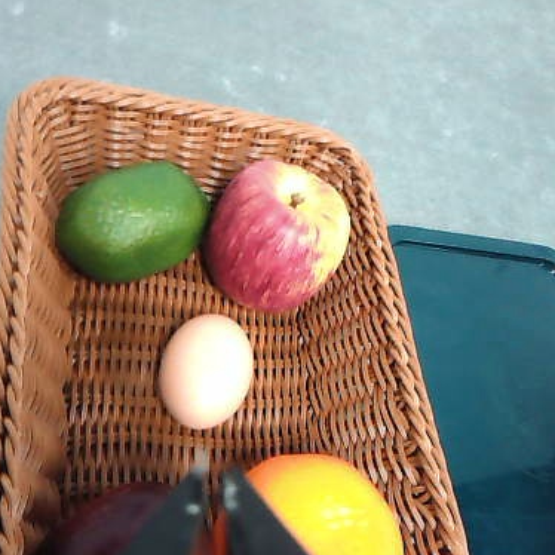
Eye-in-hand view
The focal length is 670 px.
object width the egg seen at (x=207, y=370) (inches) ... 1.7
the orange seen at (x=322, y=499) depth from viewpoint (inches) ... 10.6
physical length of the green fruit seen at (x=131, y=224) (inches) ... 3.0
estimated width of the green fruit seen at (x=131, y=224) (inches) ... 2.1
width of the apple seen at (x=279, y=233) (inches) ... 2.7
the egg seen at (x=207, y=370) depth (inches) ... 12.2
